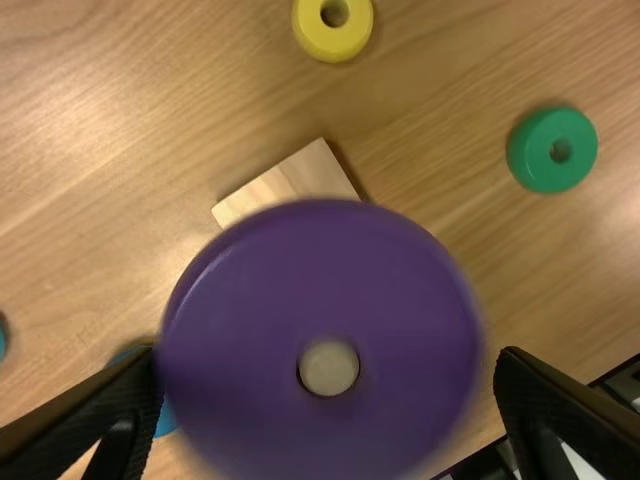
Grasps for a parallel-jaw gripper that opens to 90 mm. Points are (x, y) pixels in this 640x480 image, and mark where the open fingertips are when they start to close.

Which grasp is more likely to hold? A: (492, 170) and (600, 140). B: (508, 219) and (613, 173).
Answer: A

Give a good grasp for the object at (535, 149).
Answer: [[542, 205], [552, 92]]

